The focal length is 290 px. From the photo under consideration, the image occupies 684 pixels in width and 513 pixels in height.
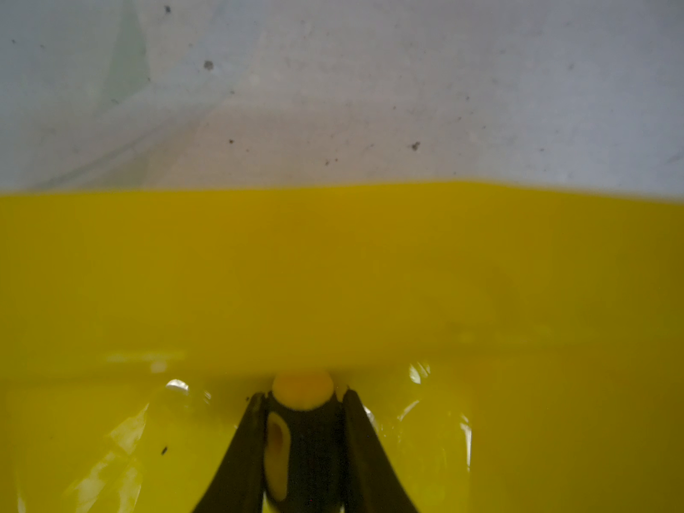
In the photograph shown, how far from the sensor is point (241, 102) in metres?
0.089

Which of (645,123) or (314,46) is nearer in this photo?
(314,46)

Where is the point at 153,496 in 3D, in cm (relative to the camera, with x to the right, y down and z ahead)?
(-6.5, 7.7, 9.4)

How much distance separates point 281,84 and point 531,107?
3.39 inches

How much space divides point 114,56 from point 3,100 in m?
0.037

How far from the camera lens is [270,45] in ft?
0.292

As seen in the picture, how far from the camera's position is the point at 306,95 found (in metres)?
0.093

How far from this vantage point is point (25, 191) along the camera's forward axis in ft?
0.258

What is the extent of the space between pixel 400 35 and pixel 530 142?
2.23 inches

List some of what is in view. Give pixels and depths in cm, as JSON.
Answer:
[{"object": "screwdriver", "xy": [306, 443], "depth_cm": 7.2}]

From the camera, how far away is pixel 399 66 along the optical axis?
3.84 inches

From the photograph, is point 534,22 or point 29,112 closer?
point 29,112

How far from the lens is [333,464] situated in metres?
0.067

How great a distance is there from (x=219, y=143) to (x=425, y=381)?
4.11 inches

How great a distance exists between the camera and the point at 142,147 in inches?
3.32

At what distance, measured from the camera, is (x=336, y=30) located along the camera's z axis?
9.2cm

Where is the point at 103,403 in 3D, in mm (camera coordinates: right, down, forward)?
(-77, 45, 85)
